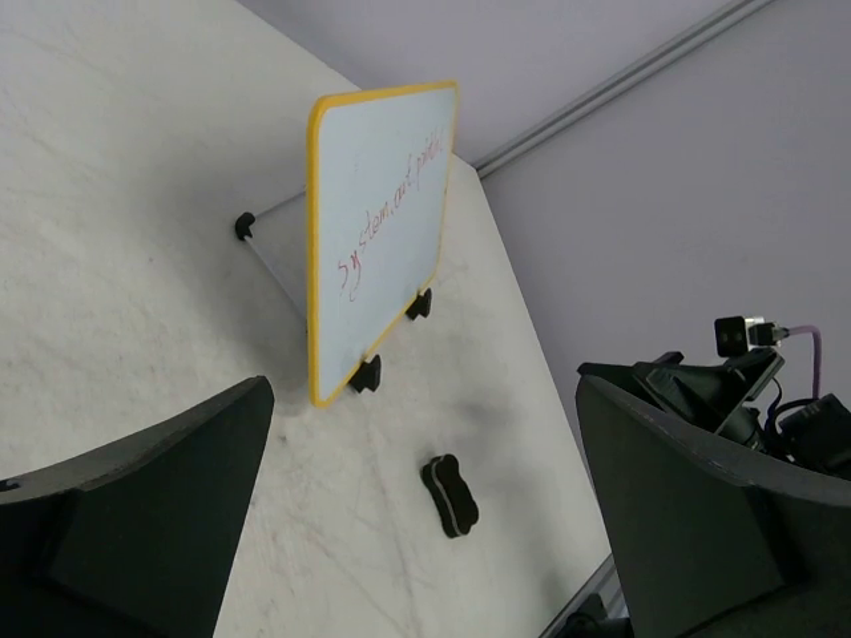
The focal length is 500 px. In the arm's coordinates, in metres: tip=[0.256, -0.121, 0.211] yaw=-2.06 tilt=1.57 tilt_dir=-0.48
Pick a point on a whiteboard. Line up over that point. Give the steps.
Whiteboard: at (379, 145)
Where the gripper would land: (98, 534)
Error right in the picture ~ 0.028 m
Error up in the picture ~ 0.247 m
Picture right, in the arm's axes = (cos(yaw), sin(yaw)) = (cos(-2.06), sin(-2.06)) = (-0.470, -0.883)
Picture up, in the arm's axes = (-sin(yaw), cos(yaw)) = (0.883, -0.470)
Move = error right * picture right + error up * picture up = 0.028 * (-0.470, -0.883) + 0.247 * (0.883, -0.470) = (0.205, -0.141) m
New position = tip + move = (0.256, -0.121) + (0.205, -0.141) = (0.461, -0.262) m
Length of the move = sqrt(0.205**2 + (-0.141)**2) = 0.249 m
Already lined up (within 0.02 m)? 0.249 >= 0.02, so no
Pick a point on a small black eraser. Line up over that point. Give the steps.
Small black eraser: at (442, 472)
Where the gripper would land: (98, 534)
Error right in the picture ~ 0.264 m
Error up in the picture ~ 0.122 m
Picture right, in the arm's axes = (cos(yaw), sin(yaw)) = (cos(-2.06), sin(-2.06)) = (-0.470, -0.883)
Picture up, in the arm's axes = (-sin(yaw), cos(yaw)) = (0.883, -0.470)
Move = error right * picture right + error up * picture up = 0.264 * (-0.470, -0.883) + 0.122 * (0.883, -0.470) = (-0.016, -0.290) m
New position = tip + move = (0.256, -0.121) + (-0.016, -0.290) = (0.240, -0.411) m
Length of the move = sqrt((-0.016)**2 + (-0.290)**2) = 0.290 m
Already lined up (within 0.02 m)? 0.290 >= 0.02, so no
